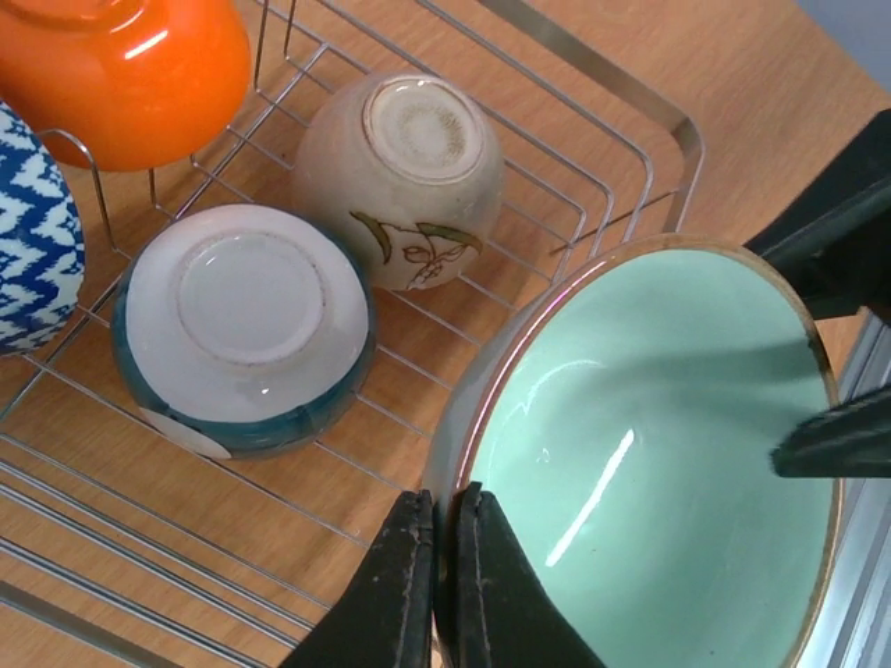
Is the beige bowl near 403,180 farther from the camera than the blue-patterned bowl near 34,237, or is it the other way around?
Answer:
the beige bowl
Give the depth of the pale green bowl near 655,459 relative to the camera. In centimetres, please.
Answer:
15.5 centimetres
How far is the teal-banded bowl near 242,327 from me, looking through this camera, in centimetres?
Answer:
20.5 centimetres
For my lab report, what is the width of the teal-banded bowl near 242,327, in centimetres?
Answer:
10.1 centimetres
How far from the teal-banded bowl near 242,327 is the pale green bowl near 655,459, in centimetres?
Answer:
14.9 centimetres
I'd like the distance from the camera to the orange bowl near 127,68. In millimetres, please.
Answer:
209 millimetres
